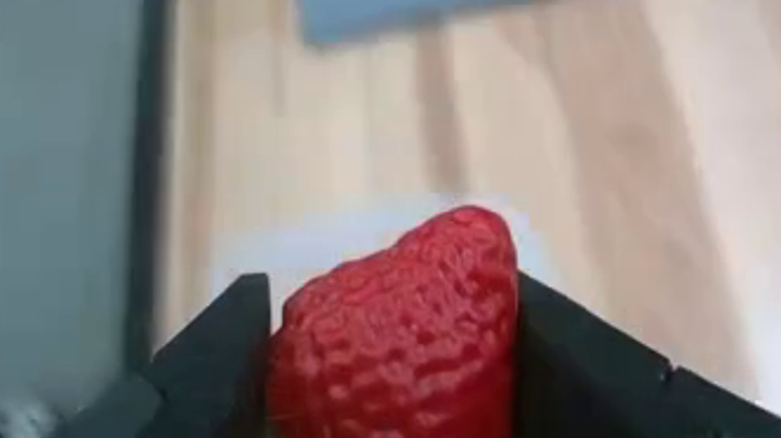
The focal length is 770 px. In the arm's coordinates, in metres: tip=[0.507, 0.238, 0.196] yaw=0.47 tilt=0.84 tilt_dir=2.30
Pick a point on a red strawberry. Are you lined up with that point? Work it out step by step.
Red strawberry: pixel (389, 368)
Where the gripper would land, going straight down: (377, 299)
Gap right in the image ~ 0.005 m
Gap up in the image ~ -0.014 m
Image right, in the arm's axes = (cos(yaw), sin(yaw)) = (cos(0.47), sin(0.47)) = (0.892, 0.453)
Image up, in the arm's axes = (-sin(yaw), cos(yaw)) = (-0.453, 0.892)
Move = gap right * image right + gap up * image up = 0.005 * (0.892, 0.453) + (-0.014) * (-0.453, 0.892) = (0.011, -0.010) m
Target = tip + move = (0.507, 0.238) + (0.011, -0.010) = (0.518, 0.228) m
Length of the move = sqrt(0.011**2 + (-0.010)**2) = 0.015 m
Lined up (within 0.02 m)? 0.015 < 0.02, so yes
